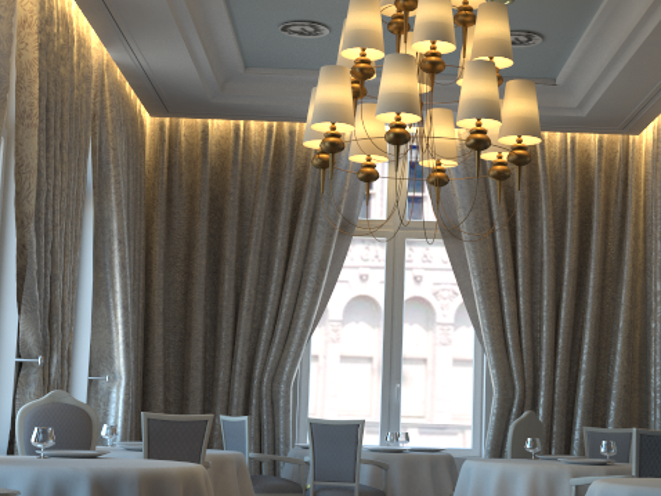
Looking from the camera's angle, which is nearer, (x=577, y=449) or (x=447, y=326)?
(x=577, y=449)

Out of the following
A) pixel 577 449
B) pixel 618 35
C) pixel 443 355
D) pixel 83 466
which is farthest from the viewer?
pixel 443 355

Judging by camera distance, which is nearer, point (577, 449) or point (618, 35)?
point (618, 35)

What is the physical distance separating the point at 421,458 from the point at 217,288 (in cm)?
304

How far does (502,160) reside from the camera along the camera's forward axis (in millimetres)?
7628

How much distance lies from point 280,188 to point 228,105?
3.41ft

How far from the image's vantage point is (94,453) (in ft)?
22.8

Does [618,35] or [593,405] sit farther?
[593,405]

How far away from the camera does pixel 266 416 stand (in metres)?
11.9

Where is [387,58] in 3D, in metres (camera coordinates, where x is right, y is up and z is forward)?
(0.32, 1.05, 6.81)

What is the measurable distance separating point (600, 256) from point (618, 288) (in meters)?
0.44

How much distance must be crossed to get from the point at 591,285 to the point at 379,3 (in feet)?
18.6

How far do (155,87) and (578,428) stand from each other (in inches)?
204

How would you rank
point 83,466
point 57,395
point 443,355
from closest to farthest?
point 83,466 < point 57,395 < point 443,355

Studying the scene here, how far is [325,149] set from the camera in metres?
7.05

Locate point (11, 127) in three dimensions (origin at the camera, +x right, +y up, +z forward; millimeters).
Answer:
(-2258, 854, 8808)

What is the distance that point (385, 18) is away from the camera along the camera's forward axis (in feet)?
32.4

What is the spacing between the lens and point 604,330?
12272mm

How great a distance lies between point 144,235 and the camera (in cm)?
1201

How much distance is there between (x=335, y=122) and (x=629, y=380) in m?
6.09

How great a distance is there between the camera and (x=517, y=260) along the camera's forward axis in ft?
39.9

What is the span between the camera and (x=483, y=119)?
22.9 ft

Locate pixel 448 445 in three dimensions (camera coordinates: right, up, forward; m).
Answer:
(1.81, -3.03, 18.72)
